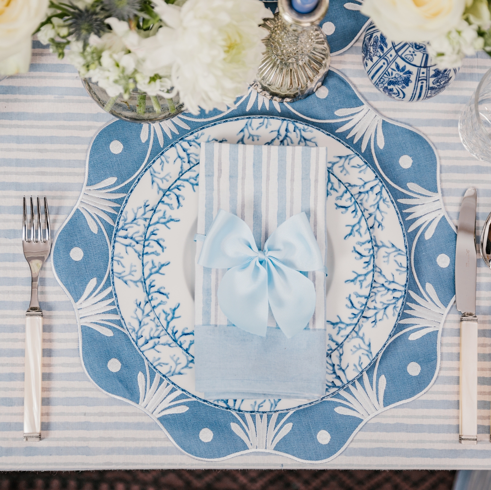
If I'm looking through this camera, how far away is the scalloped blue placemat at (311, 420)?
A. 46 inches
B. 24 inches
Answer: B
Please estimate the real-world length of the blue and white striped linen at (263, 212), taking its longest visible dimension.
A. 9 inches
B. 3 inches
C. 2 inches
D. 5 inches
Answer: A
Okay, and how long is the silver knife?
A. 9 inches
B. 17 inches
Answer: A
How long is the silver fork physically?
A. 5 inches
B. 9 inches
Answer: B
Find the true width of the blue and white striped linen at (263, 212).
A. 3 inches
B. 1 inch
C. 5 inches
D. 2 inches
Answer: C
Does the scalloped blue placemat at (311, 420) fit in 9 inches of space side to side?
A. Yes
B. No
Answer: B
